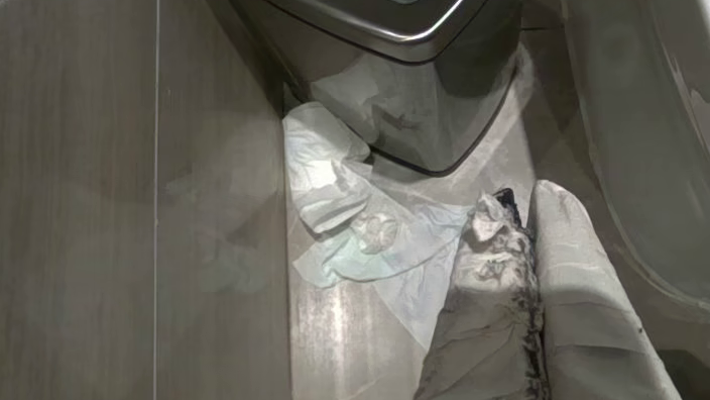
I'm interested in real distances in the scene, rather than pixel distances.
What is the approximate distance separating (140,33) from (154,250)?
0.14m

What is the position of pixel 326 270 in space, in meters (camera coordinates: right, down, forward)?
(-0.028, 0.074, 0.712)

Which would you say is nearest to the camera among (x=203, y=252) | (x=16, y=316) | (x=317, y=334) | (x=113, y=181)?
(x=16, y=316)

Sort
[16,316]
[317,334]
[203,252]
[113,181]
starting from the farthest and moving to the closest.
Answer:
[317,334], [203,252], [113,181], [16,316]

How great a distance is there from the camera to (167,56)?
20.08 inches

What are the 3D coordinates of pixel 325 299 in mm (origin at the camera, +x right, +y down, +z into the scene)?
(-29, 105, 707)

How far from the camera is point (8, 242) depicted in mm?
331

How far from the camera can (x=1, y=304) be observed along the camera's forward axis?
322mm

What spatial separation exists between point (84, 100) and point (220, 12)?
0.808ft

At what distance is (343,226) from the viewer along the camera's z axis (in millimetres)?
709

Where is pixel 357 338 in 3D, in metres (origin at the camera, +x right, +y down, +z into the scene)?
(0.004, 0.144, 0.690)

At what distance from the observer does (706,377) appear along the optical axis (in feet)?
2.01

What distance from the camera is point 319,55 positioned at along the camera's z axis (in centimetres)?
54.4

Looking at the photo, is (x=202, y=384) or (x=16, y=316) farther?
(x=202, y=384)

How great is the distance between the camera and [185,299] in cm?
48.9

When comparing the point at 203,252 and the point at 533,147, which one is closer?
the point at 203,252

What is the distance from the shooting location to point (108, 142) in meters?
0.42

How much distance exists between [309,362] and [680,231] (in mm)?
398

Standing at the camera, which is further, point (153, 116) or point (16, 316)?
point (153, 116)

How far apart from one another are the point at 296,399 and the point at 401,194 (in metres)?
0.24

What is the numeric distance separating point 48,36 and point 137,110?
0.09 metres

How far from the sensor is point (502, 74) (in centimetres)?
67.1

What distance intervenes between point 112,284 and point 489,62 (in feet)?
1.20
